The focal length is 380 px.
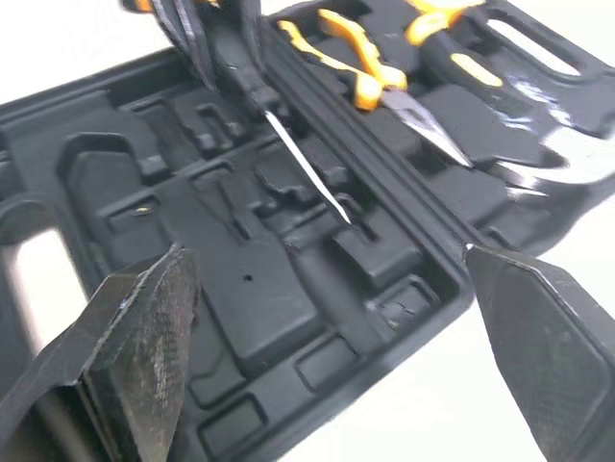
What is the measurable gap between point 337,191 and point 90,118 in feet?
0.481

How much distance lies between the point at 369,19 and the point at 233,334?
22.8cm

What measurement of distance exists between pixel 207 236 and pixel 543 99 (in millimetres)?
214

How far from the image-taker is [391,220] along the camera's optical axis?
0.185 metres

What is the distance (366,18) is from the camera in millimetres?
260

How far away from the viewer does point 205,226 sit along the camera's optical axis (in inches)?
7.20

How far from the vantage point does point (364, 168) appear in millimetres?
197

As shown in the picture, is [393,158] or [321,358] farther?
[393,158]

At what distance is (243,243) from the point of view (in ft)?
0.587

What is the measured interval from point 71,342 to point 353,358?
0.122 m

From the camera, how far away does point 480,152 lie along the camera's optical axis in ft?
0.671

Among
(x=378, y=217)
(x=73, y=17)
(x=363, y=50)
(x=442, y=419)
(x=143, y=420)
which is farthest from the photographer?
(x=73, y=17)

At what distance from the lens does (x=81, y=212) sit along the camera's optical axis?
188 mm

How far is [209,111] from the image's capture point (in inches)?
8.80

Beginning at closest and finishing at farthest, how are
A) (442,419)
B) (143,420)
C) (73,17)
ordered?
(143,420) → (442,419) → (73,17)

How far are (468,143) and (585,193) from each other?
0.210 feet

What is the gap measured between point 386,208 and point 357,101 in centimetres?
7.7

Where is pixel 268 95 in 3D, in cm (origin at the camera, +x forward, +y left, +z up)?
(20.5, 2.1, 7.3)

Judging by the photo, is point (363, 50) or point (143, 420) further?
point (363, 50)

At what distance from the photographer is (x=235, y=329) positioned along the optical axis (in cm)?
15.7

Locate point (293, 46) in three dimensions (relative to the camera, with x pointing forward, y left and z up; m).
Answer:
(0.241, 0.008, 0.118)

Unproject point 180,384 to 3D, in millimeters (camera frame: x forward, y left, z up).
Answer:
(79, 27, -32)

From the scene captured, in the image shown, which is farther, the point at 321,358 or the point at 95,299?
the point at 321,358
